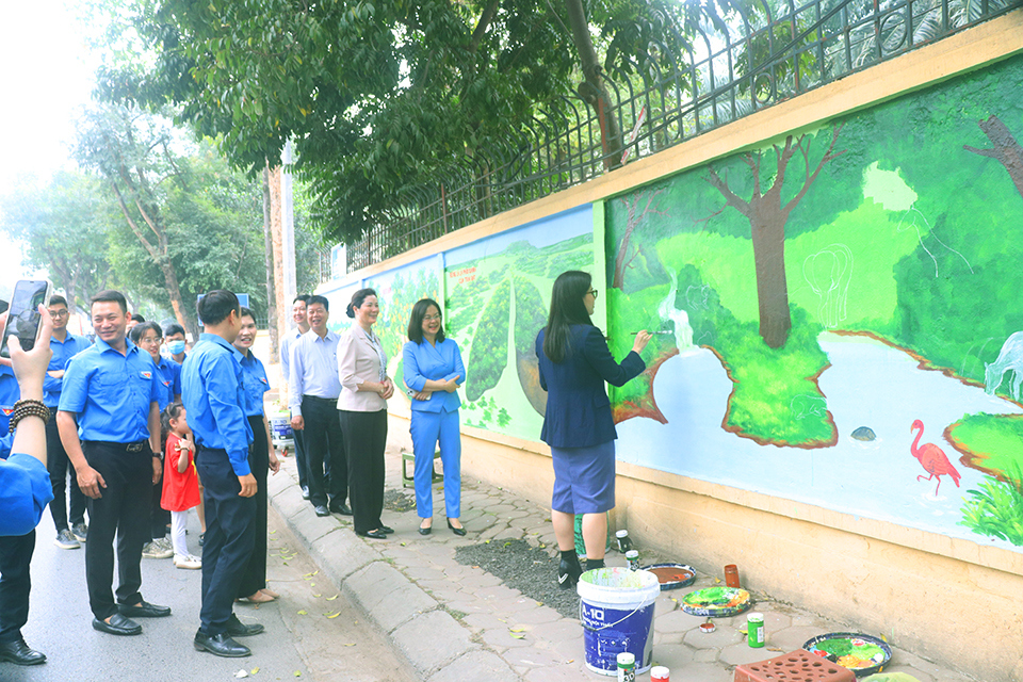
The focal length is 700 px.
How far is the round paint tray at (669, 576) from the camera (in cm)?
436.7
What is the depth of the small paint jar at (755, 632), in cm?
335.3
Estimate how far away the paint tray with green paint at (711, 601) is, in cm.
387.3
